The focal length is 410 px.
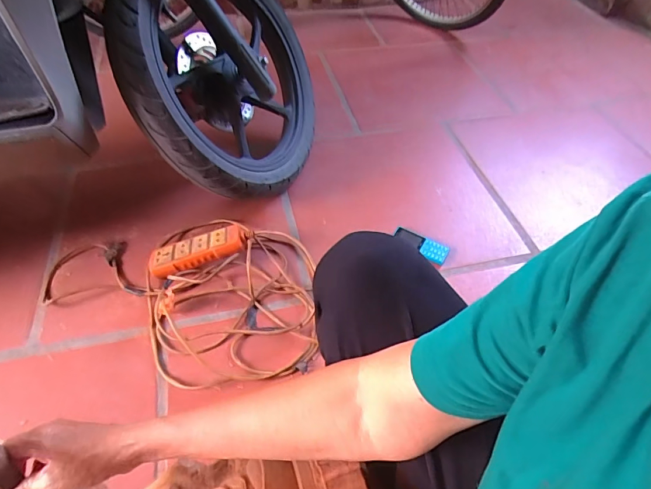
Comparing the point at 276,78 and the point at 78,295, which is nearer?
the point at 78,295

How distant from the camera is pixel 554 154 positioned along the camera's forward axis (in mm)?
1159

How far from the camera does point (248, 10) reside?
0.93m

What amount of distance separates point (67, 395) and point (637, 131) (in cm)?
167.3

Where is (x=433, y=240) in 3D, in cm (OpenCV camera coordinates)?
(24.0, -1.0, 90.3)

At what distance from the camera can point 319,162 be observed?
41.17 inches

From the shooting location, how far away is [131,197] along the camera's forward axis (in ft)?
3.30

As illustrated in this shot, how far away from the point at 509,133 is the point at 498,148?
0.10m

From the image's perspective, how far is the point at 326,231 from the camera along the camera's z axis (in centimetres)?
94.3

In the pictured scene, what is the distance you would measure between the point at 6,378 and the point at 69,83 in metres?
0.50

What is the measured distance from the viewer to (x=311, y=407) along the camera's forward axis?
341 mm

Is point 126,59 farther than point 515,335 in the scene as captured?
Yes

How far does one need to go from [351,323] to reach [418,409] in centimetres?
9.3

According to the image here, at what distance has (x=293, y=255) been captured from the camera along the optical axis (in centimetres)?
88.2

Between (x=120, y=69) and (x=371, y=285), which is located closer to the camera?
(x=371, y=285)

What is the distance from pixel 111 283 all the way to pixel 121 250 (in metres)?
0.09

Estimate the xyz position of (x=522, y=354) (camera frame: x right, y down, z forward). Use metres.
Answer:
(0.117, 0.065, 0.241)

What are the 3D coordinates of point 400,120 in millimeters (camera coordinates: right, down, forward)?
(236, -388, 1274)

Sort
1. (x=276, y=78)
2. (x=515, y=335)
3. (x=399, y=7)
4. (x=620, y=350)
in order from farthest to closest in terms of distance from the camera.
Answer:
(x=399, y=7) > (x=276, y=78) > (x=515, y=335) > (x=620, y=350)

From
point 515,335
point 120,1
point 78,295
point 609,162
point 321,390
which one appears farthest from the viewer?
point 609,162

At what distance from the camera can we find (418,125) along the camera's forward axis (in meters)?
1.26

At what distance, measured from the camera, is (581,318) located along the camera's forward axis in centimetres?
20.9

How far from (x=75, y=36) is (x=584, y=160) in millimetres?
1293
